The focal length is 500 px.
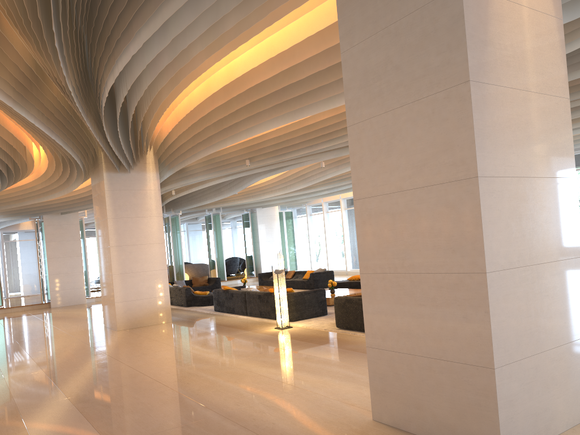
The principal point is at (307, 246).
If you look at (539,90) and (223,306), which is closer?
(539,90)

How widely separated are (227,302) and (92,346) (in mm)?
3712

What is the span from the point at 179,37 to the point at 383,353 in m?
3.81

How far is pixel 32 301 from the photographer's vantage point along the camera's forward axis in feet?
67.7

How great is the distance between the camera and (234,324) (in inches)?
414

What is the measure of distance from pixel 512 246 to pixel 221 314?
9812mm

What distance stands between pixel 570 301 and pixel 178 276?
20590mm

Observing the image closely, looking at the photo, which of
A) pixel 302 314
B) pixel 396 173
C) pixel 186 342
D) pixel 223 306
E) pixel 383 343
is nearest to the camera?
pixel 396 173

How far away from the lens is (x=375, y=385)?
4.21 metres

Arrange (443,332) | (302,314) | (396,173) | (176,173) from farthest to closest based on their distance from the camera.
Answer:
(176,173) > (302,314) > (396,173) > (443,332)

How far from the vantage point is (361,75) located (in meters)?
4.08

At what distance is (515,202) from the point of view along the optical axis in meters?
3.47

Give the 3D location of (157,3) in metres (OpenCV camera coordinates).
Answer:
(-1.23, -2.00, 4.13)

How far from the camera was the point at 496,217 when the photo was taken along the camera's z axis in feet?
11.0

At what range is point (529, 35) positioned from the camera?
3672 millimetres

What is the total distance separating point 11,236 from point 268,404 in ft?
81.2

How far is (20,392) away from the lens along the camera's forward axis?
632cm

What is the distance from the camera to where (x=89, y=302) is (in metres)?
20.0

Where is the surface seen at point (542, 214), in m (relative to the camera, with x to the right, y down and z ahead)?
(1.72, -0.23, 3.66)

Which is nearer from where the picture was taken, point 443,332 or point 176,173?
point 443,332

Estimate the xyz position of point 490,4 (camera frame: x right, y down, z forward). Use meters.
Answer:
(1.25, -1.65, 3.42)

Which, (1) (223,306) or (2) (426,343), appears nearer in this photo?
(2) (426,343)

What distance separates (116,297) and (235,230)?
2085 centimetres
